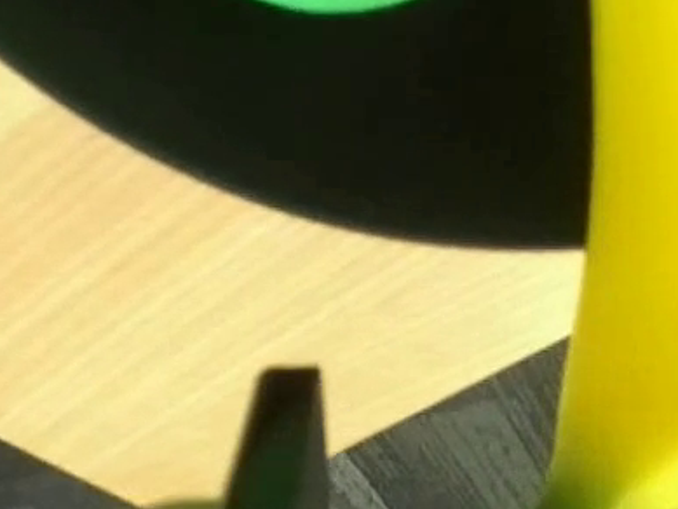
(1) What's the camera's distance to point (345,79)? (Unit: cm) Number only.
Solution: 18.5
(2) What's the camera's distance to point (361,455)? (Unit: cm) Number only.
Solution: 183.4
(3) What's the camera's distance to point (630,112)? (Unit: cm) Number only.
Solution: 15.2
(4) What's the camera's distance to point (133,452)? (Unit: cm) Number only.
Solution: 33.9
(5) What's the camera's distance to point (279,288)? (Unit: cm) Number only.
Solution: 29.1
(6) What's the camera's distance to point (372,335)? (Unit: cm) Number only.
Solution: 30.2
